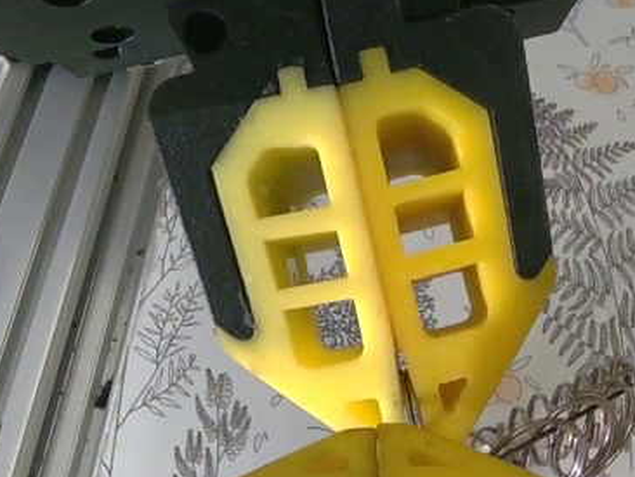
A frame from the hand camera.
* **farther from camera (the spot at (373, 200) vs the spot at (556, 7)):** The spot at (556, 7)
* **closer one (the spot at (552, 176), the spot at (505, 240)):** The spot at (505, 240)
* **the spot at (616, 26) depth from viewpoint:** 32.1 cm
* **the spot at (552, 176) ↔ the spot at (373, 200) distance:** 21.4 cm
